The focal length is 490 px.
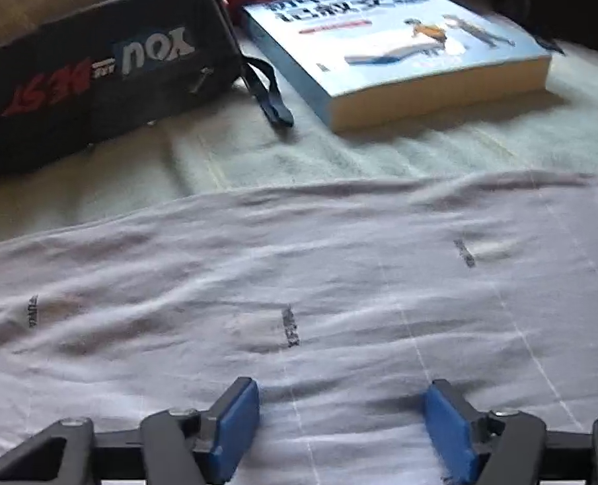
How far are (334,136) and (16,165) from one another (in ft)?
0.70

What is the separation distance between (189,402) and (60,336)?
0.07 m

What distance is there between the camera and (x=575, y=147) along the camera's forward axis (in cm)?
27.0

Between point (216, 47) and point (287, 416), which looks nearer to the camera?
point (287, 416)

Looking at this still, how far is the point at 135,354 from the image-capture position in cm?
18.3

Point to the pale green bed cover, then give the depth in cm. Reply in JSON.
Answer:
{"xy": [411, 139], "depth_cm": 28.5}

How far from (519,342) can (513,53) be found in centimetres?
24.9

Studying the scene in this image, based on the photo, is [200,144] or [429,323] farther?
[200,144]

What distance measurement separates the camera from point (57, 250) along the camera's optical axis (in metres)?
0.23

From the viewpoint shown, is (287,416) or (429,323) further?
(429,323)

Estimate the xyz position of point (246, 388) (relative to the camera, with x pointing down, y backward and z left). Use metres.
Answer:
(0.045, -0.148, 0.017)

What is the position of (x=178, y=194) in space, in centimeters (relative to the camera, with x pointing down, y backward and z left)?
(-2.6, -26.0, 6.5)

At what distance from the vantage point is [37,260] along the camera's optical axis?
23.0cm

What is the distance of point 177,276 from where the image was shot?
8.40 inches

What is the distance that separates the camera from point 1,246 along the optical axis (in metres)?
0.24

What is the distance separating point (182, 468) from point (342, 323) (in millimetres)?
115

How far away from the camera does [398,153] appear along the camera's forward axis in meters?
0.28

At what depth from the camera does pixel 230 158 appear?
28.2cm
